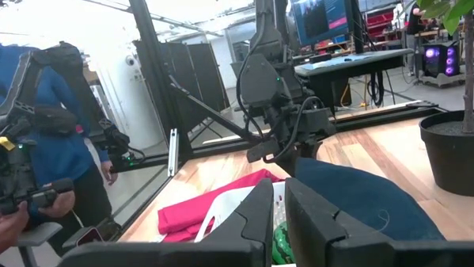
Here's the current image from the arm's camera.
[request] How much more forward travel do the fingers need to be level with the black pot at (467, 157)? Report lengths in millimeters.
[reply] 220 mm
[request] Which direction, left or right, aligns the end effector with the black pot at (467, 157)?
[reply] right
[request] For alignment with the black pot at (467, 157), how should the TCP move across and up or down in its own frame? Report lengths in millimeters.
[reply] 277 mm right / 83 mm down
